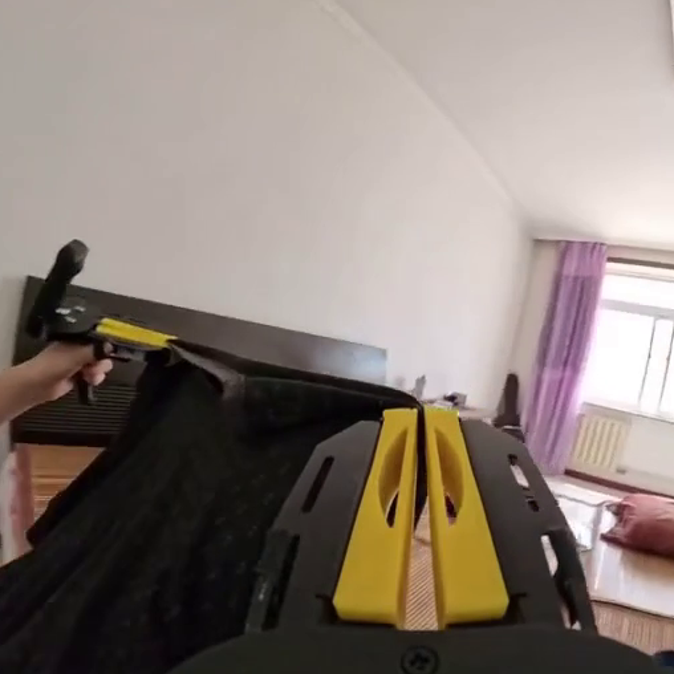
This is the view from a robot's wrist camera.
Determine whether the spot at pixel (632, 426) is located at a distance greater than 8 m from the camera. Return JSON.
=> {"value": false}
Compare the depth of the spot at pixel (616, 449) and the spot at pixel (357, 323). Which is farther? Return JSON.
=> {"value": "spot at pixel (616, 449)"}
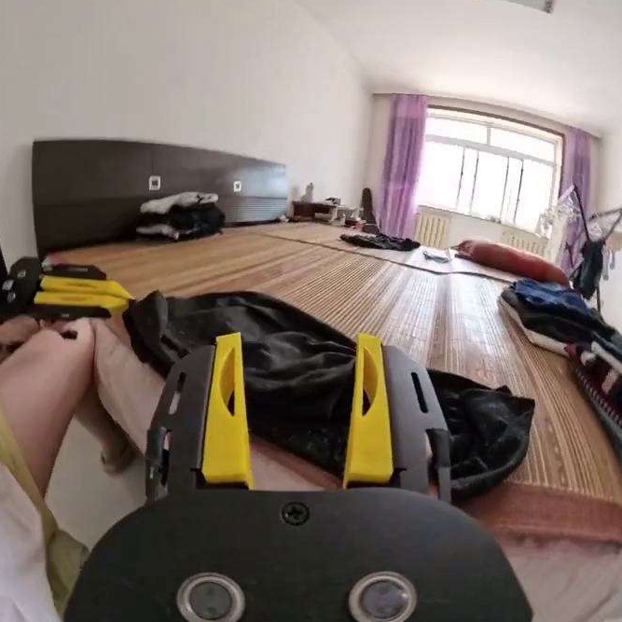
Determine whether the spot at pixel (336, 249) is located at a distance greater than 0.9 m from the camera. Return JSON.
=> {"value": true}
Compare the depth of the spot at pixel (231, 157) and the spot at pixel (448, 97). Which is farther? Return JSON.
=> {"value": "spot at pixel (448, 97)"}
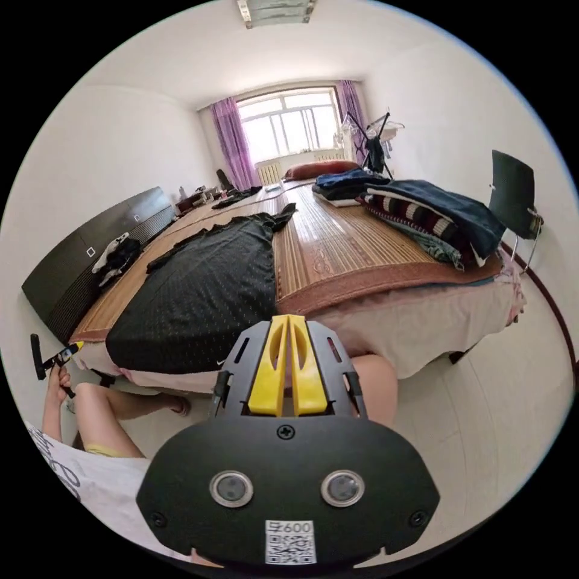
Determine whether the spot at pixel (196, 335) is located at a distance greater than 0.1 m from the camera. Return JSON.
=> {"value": true}
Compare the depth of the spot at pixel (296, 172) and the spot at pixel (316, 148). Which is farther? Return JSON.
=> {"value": "spot at pixel (316, 148)"}
